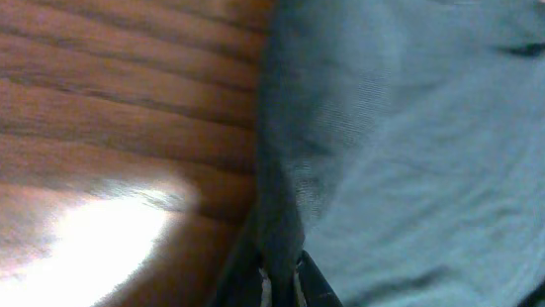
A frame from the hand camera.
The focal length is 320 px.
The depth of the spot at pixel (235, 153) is 11.4 cm.
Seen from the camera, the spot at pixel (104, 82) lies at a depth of 8.8 cm.
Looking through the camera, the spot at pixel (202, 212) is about 11.4 cm away.
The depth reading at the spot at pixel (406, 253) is 18.9 cm.
